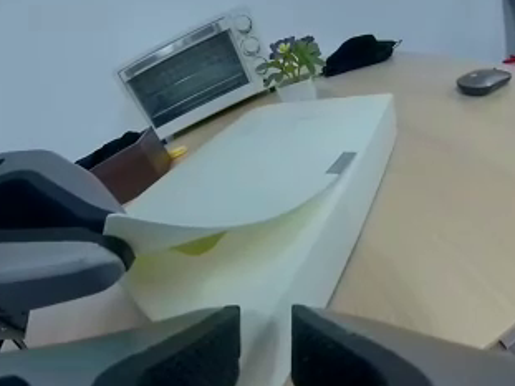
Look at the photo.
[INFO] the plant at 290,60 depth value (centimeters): 41.5
